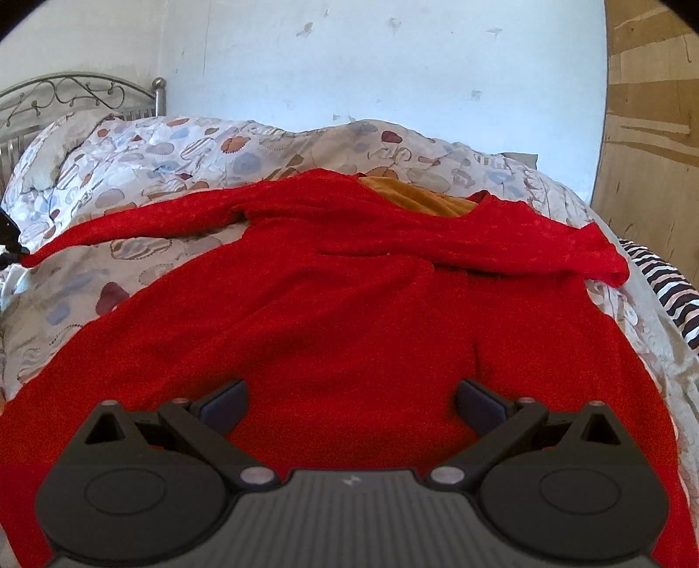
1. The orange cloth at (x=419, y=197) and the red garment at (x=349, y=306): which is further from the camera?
The orange cloth
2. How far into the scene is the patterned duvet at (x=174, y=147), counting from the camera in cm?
59.1 cm
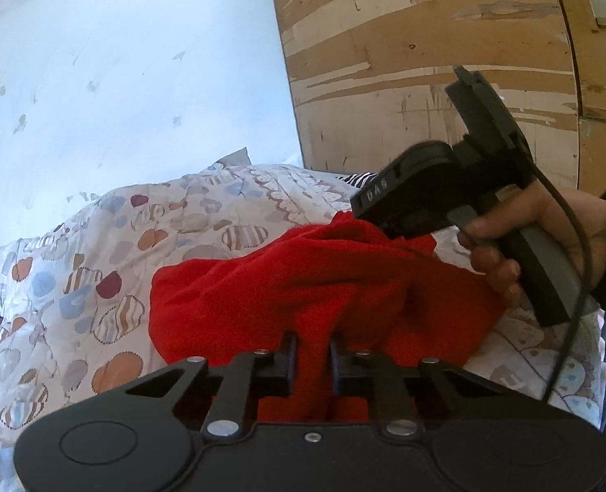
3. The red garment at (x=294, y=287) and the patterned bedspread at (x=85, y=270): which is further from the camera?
The patterned bedspread
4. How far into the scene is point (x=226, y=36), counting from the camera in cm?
124.5 cm
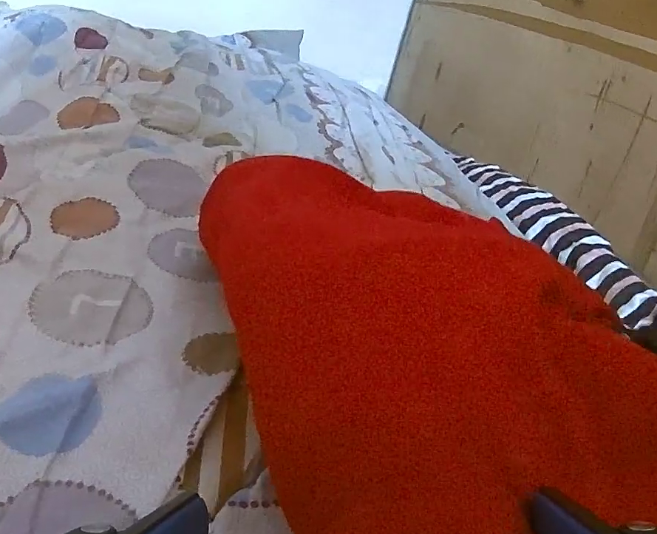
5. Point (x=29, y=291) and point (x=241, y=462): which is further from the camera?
Point (x=29, y=291)
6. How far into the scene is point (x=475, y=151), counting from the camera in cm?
123.1 cm
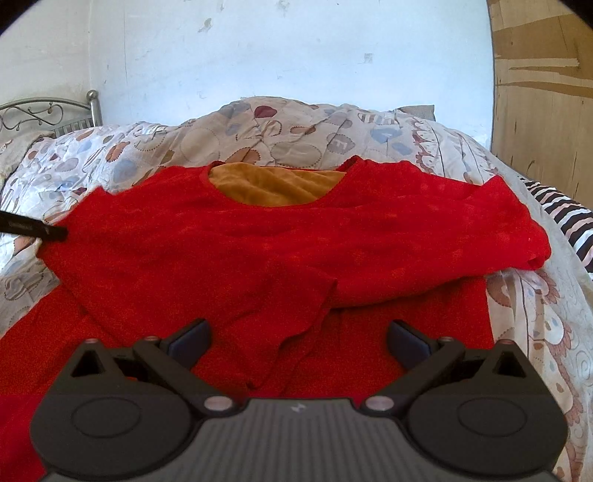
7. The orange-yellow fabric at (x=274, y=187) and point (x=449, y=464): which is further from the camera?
The orange-yellow fabric at (x=274, y=187)
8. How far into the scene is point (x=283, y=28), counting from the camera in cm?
93.2 cm
